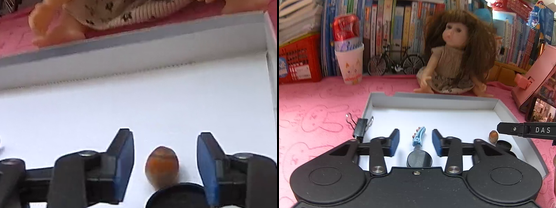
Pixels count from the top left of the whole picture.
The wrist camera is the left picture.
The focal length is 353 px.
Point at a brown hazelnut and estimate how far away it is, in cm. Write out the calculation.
Location: (162, 165)
Opposite edges: (144, 173), (178, 161)
Size in pixels = sqrt((178 - 144)^2 + (173 - 161)^2) = 36 px
Physical size: about 1.9 cm
Depth = focal length * physical size / size in pixels = 353 * 1.9 / 36 = 18.6 cm
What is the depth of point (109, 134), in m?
0.226
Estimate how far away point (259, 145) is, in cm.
18.8
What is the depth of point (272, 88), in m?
0.214
